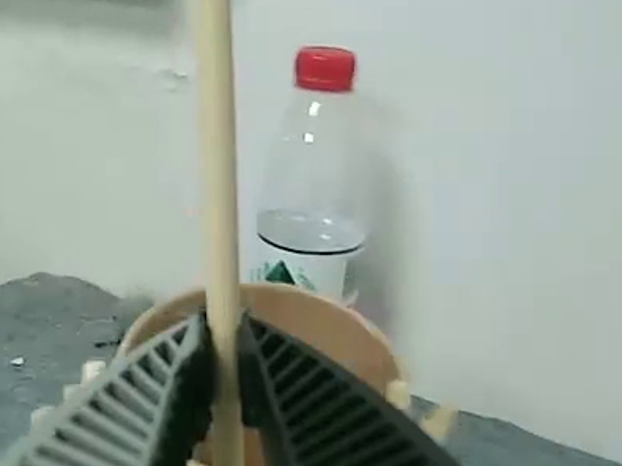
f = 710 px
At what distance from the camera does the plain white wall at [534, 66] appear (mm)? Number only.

379

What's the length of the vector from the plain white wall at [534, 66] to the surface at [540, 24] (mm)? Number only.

22

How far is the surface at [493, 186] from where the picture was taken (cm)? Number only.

40.4

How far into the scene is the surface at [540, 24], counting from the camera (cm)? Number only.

37.2

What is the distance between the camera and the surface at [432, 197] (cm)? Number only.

41.9

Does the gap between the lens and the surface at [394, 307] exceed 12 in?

Yes

